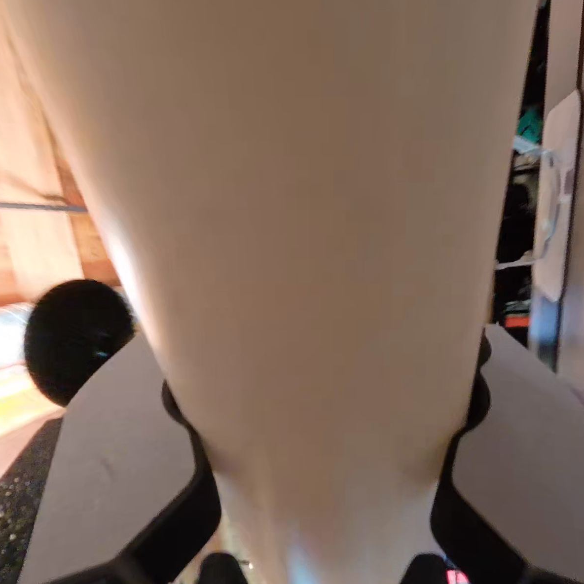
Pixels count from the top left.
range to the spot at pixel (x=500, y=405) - 0.08 m
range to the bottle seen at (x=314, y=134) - 0.05 m
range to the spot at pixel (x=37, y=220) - 2.66 m
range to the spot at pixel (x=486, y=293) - 0.07 m
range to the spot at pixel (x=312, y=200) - 0.05 m
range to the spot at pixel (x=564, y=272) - 0.44 m
